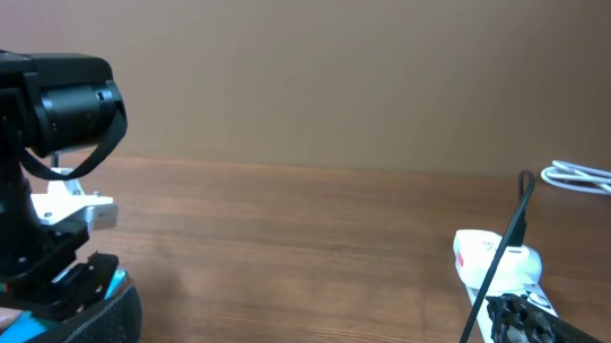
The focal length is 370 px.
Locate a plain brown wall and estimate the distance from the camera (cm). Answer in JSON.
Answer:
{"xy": [322, 66], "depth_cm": 57.6}

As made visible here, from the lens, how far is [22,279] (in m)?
0.23

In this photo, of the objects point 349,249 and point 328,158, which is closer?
point 349,249

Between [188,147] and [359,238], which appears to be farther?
[188,147]

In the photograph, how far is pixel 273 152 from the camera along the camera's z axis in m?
0.65

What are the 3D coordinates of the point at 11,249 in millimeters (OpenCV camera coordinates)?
(-185, 49, 234)

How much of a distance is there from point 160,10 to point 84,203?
0.38m

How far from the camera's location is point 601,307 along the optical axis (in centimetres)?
34.0

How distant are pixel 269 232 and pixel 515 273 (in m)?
0.27

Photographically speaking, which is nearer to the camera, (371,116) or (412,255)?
(412,255)

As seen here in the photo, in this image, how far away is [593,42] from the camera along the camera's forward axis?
510 millimetres

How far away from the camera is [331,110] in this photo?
603 mm

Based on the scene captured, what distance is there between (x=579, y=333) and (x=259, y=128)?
1.935ft

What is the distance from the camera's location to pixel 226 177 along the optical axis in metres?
0.60

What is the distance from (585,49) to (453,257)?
380 millimetres

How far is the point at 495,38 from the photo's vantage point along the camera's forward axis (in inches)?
20.72

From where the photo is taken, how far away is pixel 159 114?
64.7 cm

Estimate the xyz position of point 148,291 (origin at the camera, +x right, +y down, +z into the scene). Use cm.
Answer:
(-15.6, 11.9, 36.6)
